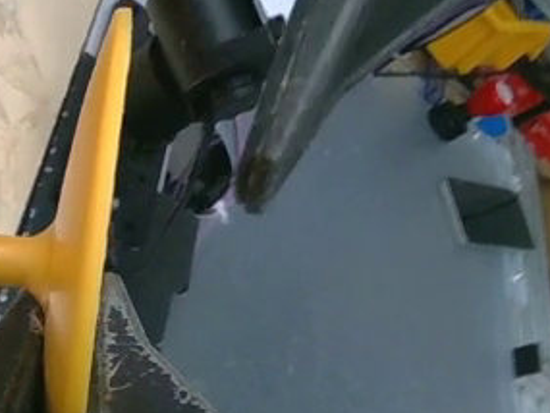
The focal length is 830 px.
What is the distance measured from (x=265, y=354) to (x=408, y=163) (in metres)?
0.323

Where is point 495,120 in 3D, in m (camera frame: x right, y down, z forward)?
(0.242, -0.099, 0.994)

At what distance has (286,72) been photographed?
0.350 feet

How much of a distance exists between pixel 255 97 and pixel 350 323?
0.248 metres

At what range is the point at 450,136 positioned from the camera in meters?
0.919

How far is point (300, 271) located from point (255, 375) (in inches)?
4.22

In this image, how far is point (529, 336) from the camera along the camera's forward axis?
34.56 inches

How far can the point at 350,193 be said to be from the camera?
75.0cm

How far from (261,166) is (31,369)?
0.126 feet

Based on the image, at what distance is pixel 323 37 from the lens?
10.6 cm

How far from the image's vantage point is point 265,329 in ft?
1.980

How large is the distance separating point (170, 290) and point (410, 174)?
1.209ft

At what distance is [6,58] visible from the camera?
52.6 centimetres

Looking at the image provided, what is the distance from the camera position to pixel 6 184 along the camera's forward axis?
489 mm

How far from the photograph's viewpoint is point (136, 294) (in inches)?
20.46

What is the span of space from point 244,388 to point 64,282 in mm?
475

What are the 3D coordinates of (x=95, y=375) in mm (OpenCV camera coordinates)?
(-21, 20, 96)

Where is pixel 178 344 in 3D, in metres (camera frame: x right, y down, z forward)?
(-0.064, 0.088, 0.537)
